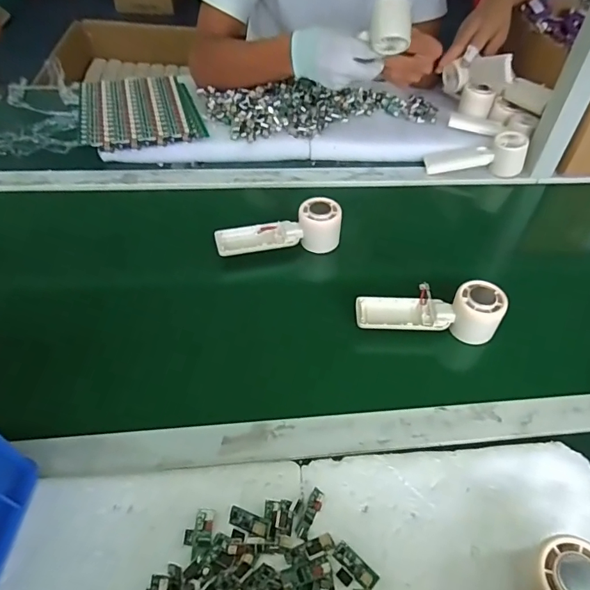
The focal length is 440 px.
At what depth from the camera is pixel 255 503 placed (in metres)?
0.373

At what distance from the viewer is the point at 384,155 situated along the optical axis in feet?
2.466

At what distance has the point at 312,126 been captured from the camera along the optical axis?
743 mm

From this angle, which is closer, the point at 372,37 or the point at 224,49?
the point at 372,37

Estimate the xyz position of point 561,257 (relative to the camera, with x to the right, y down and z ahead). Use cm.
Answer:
(47.0, -6.5, 75.0)

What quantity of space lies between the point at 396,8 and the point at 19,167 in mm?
605

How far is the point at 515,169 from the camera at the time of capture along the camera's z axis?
0.719 meters

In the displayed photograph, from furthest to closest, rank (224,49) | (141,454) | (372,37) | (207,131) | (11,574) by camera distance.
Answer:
(224,49) → (207,131) → (372,37) → (141,454) → (11,574)

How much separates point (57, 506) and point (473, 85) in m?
0.839

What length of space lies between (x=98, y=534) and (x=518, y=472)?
36.4 cm

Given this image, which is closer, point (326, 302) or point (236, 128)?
point (236, 128)

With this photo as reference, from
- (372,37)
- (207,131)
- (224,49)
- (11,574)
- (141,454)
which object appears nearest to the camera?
(11,574)

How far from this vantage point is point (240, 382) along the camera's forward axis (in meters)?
0.821

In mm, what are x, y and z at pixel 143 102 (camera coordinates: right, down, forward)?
(-247, -316, 764)

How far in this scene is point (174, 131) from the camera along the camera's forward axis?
27.66 inches

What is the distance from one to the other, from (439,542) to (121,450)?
0.953 ft

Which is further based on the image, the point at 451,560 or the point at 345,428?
the point at 345,428

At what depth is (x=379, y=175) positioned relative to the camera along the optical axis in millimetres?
737

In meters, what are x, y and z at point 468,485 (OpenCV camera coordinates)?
(0.157, 0.171, 0.383)

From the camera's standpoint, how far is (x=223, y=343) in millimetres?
801

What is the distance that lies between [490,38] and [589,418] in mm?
661

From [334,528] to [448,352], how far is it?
0.905 ft

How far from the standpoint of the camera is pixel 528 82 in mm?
750
